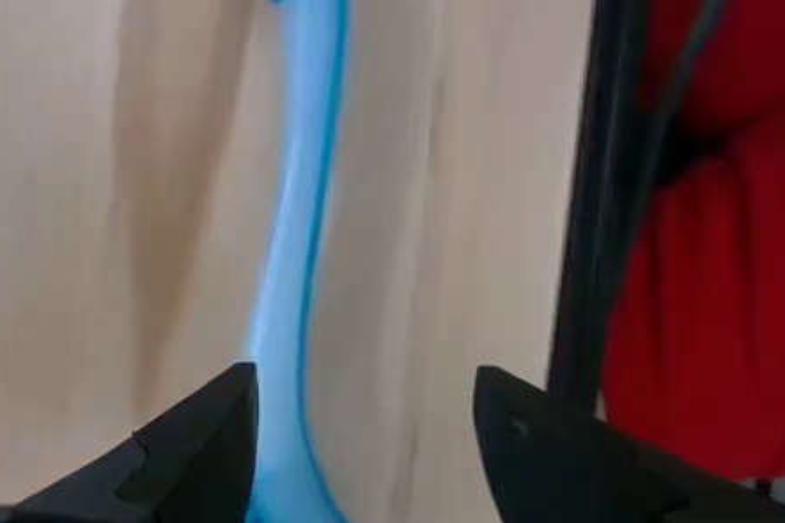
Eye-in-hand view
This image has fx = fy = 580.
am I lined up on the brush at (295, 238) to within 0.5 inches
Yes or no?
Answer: No.
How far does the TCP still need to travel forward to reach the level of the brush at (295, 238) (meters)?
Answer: 0.048 meters.
